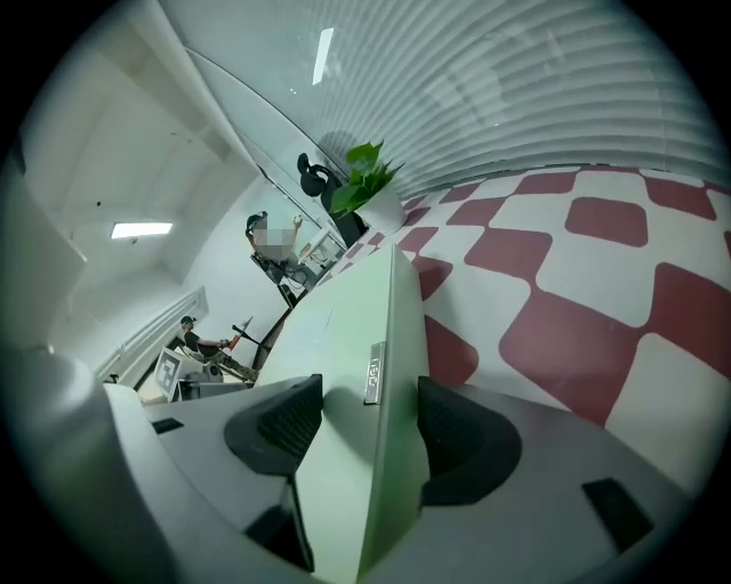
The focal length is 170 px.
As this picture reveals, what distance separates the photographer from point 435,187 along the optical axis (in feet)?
1.404

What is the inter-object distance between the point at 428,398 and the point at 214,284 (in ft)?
15.666

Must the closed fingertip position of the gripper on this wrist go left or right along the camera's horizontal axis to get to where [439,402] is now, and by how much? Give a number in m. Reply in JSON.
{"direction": "right", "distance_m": 0.039}

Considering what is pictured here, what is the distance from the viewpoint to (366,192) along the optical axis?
328 mm

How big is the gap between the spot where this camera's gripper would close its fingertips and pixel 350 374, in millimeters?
6

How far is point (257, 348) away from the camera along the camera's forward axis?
3565mm

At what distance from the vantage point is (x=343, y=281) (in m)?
0.175

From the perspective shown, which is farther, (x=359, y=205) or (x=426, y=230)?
(x=359, y=205)

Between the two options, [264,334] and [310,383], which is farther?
[264,334]

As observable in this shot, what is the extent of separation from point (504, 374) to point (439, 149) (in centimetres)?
45.8

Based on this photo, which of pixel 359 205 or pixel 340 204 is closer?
pixel 340 204

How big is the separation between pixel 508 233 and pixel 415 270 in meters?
0.123

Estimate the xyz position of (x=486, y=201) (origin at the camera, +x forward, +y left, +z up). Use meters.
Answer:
(0.225, -0.188, 0.146)

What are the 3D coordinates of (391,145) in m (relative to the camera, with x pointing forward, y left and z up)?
(0.410, -0.068, 0.428)

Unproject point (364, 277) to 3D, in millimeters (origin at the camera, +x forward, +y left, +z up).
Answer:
(152, 2, 13)

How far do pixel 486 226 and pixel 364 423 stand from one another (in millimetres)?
250

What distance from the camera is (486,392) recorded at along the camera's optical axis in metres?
0.061

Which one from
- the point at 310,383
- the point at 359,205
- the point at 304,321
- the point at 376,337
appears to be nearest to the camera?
the point at 310,383

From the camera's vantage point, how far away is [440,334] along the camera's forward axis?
150 millimetres

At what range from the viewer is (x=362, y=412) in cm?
8.2

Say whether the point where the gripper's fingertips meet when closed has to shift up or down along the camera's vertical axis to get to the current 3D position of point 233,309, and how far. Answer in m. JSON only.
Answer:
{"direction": "down", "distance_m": 0.358}

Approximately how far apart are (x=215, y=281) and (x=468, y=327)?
4.732 meters

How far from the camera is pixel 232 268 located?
3.264 metres

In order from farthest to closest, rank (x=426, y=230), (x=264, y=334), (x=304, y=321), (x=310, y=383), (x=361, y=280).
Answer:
1. (x=264, y=334)
2. (x=426, y=230)
3. (x=304, y=321)
4. (x=361, y=280)
5. (x=310, y=383)

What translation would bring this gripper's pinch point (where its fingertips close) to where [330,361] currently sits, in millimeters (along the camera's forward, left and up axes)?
(10, 19, 4)

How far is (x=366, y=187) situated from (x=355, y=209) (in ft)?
0.193

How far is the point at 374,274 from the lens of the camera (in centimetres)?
14.8
